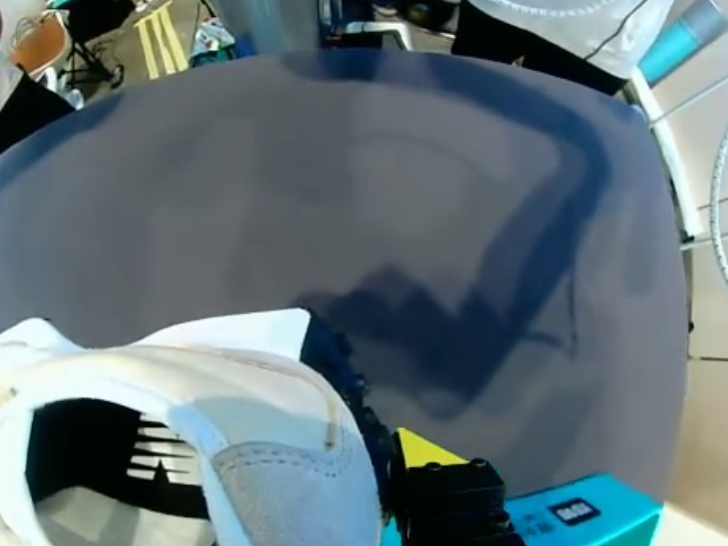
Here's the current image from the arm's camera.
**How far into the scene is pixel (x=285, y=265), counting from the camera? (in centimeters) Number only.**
36.6

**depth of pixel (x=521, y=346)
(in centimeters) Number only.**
36.2

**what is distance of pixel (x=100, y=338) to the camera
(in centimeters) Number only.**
34.0

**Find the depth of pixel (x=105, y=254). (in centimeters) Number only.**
35.9

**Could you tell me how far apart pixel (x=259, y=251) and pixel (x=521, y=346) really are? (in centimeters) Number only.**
32.7

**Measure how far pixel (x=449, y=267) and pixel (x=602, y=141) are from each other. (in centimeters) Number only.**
37.4

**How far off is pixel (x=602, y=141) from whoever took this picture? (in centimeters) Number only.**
42.1

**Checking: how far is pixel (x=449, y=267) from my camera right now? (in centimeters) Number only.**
37.3

